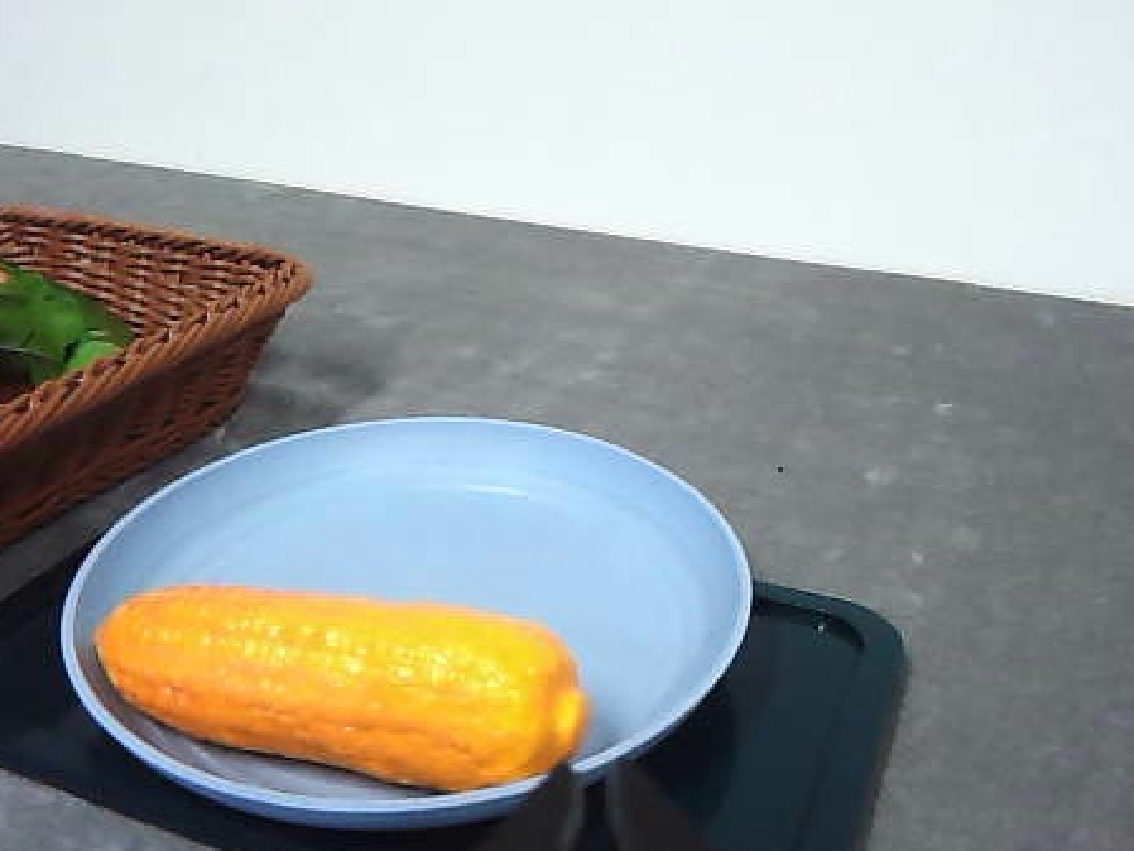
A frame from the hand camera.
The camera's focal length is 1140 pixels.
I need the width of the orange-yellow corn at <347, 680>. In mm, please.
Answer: Roughly 44 mm.
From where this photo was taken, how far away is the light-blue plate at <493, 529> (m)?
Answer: Approximately 0.406 m.
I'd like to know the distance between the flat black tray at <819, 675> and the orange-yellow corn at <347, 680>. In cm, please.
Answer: approx 14.9 cm
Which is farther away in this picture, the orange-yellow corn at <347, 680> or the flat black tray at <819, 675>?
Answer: It's the flat black tray.
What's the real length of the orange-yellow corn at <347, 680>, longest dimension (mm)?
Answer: It's 129 mm long.
